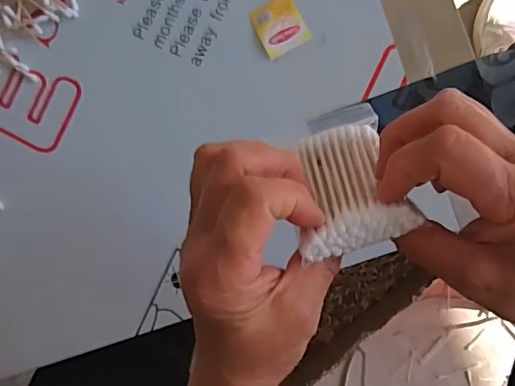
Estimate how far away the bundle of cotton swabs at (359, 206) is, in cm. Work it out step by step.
Opposite edges: (359, 123), (359, 251)
True size ≈ 6.5 cm
Size in pixels = 251 - 123 = 128 px
Focal length ≈ 500 px
Depth = focal length × true size / size in pixels = 500 × 6.5 / 128 = 25.4 cm
